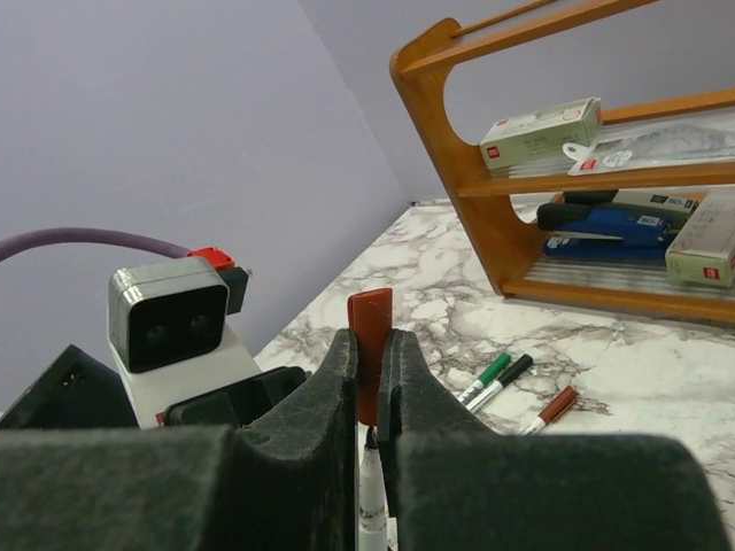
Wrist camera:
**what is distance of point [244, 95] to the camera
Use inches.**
Close to 31.9 in.

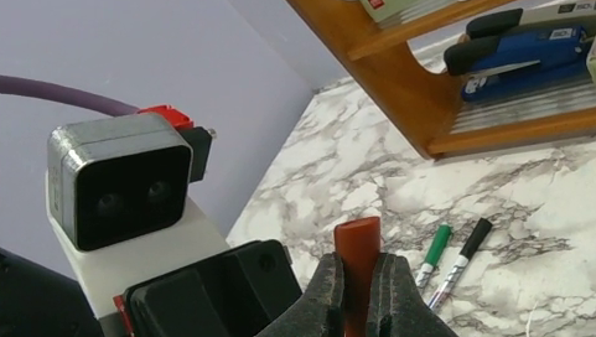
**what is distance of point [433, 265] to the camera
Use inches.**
Close to 18.5 in.

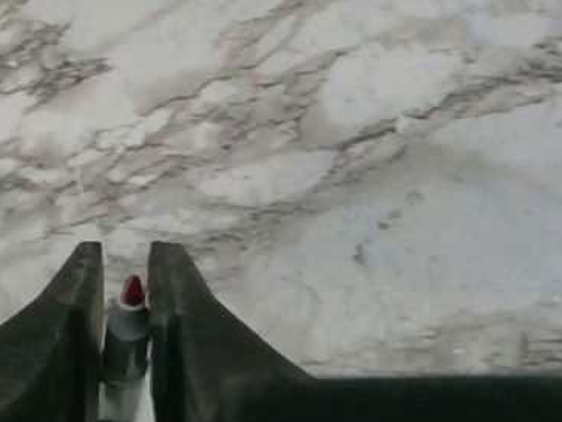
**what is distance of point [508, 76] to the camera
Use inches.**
Close to 12.5 in.

